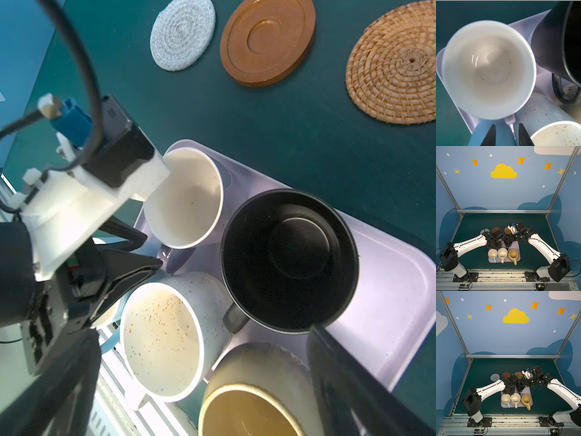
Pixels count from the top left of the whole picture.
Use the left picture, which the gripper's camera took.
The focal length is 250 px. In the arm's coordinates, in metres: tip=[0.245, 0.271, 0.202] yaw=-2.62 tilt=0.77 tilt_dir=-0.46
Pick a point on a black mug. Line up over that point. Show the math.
Black mug: pixel (289, 260)
Where the gripper would land: (276, 278)
Error right in the picture ≈ 0.012 m
Error up in the picture ≈ 0.016 m
Picture right, in the arm's axes = (cos(yaw), sin(yaw)) = (cos(-2.62), sin(-2.62)) = (-0.867, -0.498)
Picture up, in the arm's axes = (-sin(yaw), cos(yaw)) = (0.498, -0.867)
Move = error right × picture right + error up × picture up = 0.012 × (-0.867, -0.498) + 0.016 × (0.498, -0.867) = (-0.002, -0.020) m
Target = tip + move = (0.245, 0.271) + (-0.002, -0.020) = (0.243, 0.251) m
Length of the move = √((-0.002)² + (-0.020)²) = 0.02010 m
Lined up already (within 0.02 m)? 0.02010 ≥ 0.02, so no
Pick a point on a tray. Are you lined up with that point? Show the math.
Tray: pixel (394, 287)
Where the gripper would land: (276, 278)
Error right in the picture ≈ 0.097 m
Error up in the picture ≈ -0.003 m
Picture right, in the arm's axes = (cos(yaw), sin(yaw)) = (cos(-2.62), sin(-2.62)) = (-0.867, -0.498)
Picture up, in the arm's axes = (-sin(yaw), cos(yaw)) = (0.498, -0.867)
Move = error right × picture right + error up × picture up = 0.097 × (-0.867, -0.498) + (-0.003) × (0.498, -0.867) = (-0.086, -0.046) m
Target = tip + move = (0.245, 0.271) + (-0.086, -0.046) = (0.159, 0.225) m
Length of the move = √((-0.086)² + (-0.046)²) = 0.098 m
Lined up (within 0.02 m)? 0.098 ≥ 0.02, so no
